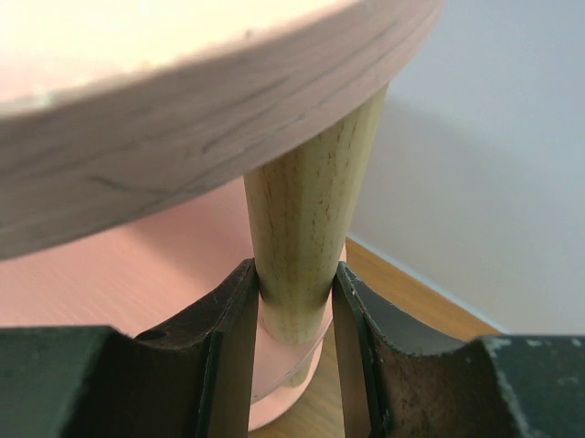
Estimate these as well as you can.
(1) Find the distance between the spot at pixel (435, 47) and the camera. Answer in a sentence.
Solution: The photo places the spot at pixel (435, 47) at a depth of 0.232 m.
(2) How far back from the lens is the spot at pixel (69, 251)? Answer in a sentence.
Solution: The camera's distance to the spot at pixel (69, 251) comes out to 0.196 m.
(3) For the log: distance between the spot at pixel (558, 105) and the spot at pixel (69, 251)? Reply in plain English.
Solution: Straight-line distance, the spot at pixel (558, 105) to the spot at pixel (69, 251): 0.294 m.
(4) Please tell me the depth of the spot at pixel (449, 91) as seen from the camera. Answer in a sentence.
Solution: The estimated depth of the spot at pixel (449, 91) from the camera is 0.248 m.
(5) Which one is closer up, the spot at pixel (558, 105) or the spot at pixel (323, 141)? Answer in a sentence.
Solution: In the depth comparison of the spot at pixel (558, 105) and the spot at pixel (323, 141), the closer one is the spot at pixel (323, 141).
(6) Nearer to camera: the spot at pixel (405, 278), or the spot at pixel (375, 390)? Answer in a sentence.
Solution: In the depth comparison of the spot at pixel (405, 278) and the spot at pixel (375, 390), the closer one is the spot at pixel (375, 390).
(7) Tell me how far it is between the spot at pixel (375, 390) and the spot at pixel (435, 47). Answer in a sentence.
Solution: The segment joining the spot at pixel (375, 390) and the spot at pixel (435, 47) has a length of 0.230 m.
